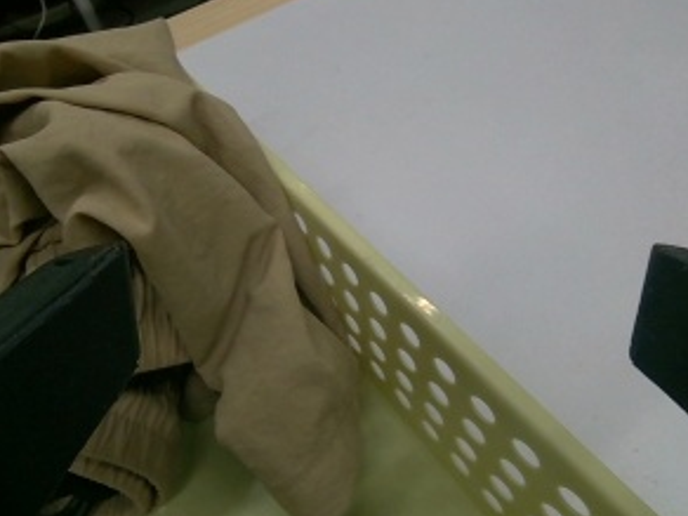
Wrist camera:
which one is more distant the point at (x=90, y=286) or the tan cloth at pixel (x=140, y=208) the tan cloth at pixel (x=140, y=208)
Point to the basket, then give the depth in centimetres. (x=460, y=371), 14.0 cm
